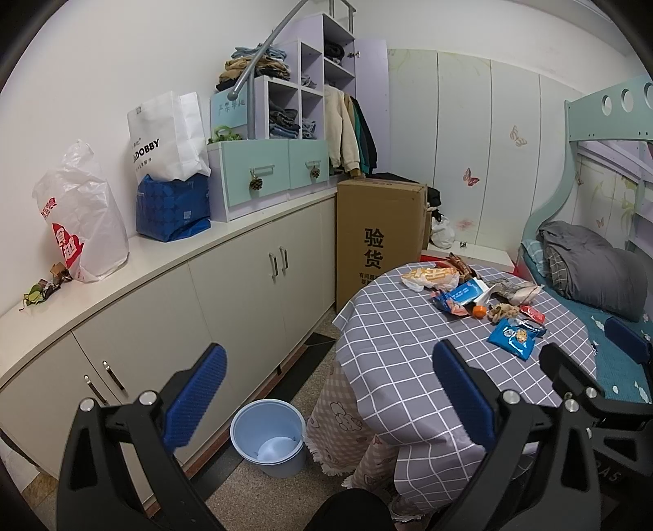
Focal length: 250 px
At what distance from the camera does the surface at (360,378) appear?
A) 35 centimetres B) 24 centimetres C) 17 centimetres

A

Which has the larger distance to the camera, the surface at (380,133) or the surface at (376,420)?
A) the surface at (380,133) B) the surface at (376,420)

A

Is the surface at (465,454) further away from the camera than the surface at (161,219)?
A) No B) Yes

A

